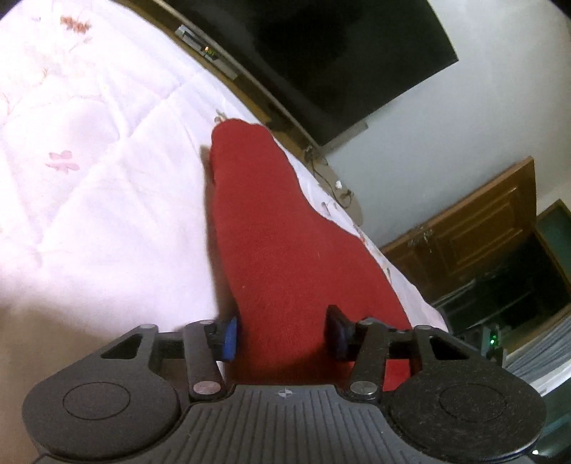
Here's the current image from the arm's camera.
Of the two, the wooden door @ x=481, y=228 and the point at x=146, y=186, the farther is the wooden door @ x=481, y=228.
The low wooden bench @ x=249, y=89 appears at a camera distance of 743 mm.
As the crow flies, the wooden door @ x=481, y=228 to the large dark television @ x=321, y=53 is 1623 mm.
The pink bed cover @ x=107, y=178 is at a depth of 110 mm.
